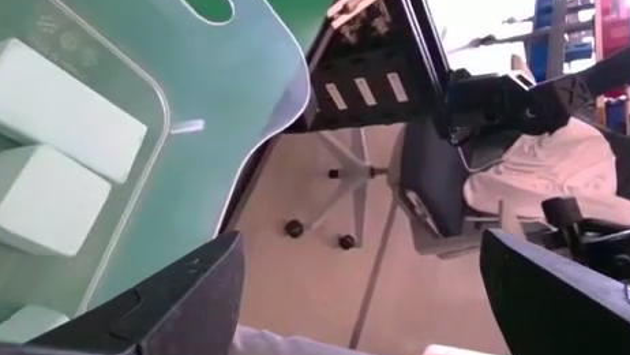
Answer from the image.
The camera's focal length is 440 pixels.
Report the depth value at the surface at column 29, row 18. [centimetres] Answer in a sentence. From the viewpoint of this photo, the surface at column 29, row 18 is 17.7 cm away.
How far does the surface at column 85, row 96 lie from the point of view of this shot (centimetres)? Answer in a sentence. The depth of the surface at column 85, row 96 is 17.3 cm.
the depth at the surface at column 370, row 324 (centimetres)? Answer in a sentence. Seen from the camera, the surface at column 370, row 324 lies at a depth of 200.1 cm.
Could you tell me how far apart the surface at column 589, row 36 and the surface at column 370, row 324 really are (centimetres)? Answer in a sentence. The segment joining the surface at column 589, row 36 and the surface at column 370, row 324 has a length of 296.6 cm.
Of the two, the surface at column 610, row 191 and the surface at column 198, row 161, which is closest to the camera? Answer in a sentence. Of the surface at column 610, row 191 and the surface at column 198, row 161, the shallower in depth is the surface at column 198, row 161.
